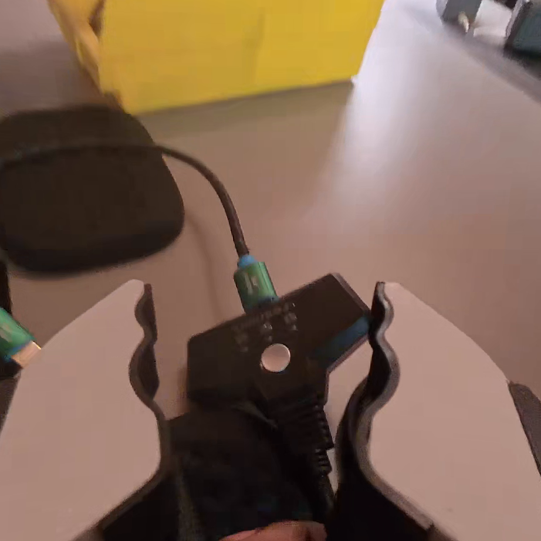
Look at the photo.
Could you check if point (321, 114) is closer to the camera than 100cm? (Y/N)
Answer: Y
How distant is point (321, 114) from point (418, 337)?
Answer: ~42.2cm
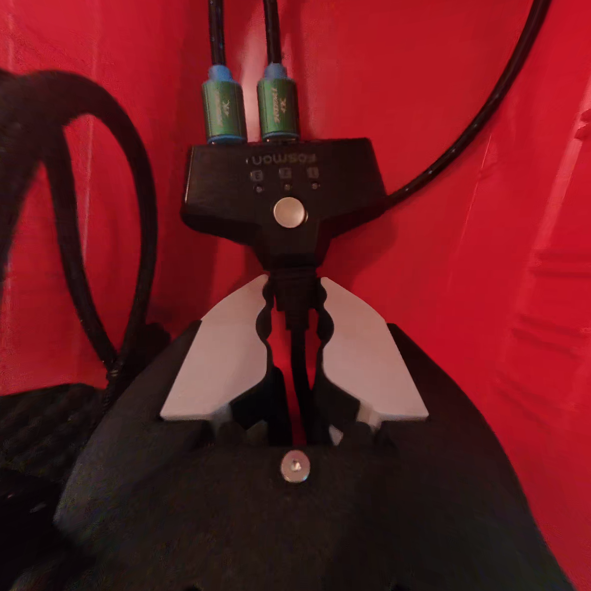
Could you check if point (530, 131) is closer to the camera than 6cm? (Y/N)
Answer: N
How distant is point (362, 91) from point (50, 454)?
Answer: ~32.3cm
